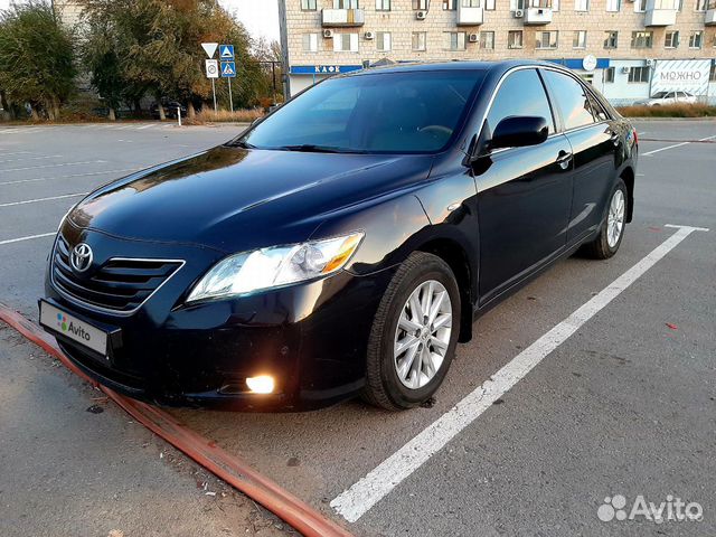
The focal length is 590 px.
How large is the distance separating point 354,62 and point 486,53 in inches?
453

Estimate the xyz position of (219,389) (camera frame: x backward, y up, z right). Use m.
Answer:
(-2.31, -0.47, -0.54)

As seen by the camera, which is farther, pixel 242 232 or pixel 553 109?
pixel 553 109

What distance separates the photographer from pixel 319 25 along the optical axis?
50.6 metres

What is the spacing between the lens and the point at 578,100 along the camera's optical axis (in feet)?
15.0

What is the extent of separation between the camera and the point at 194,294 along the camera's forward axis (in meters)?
2.24

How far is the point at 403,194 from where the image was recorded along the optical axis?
266cm

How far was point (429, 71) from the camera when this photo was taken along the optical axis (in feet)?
12.1

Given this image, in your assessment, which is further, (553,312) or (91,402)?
(553,312)

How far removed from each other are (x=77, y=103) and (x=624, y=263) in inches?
1964

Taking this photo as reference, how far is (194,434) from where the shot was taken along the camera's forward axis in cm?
271

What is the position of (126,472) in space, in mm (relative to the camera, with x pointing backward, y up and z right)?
(-2473, -852, -964)

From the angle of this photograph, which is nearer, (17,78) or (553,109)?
(553,109)

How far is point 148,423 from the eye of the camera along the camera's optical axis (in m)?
2.79

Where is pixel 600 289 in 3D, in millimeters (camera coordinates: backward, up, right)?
(-4547, -159, 1859)

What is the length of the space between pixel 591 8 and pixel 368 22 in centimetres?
1930

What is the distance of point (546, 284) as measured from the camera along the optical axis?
4.66m

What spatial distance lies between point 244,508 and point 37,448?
3.63 ft

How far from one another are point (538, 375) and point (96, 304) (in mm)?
2243

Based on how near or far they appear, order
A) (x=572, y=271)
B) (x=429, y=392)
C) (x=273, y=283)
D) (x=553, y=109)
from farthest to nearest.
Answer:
(x=572, y=271) → (x=553, y=109) → (x=429, y=392) → (x=273, y=283)

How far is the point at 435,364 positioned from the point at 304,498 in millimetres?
964

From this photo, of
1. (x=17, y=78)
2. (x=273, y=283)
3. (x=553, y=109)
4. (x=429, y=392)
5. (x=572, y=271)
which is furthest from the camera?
(x=17, y=78)

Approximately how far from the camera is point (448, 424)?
2.76 meters
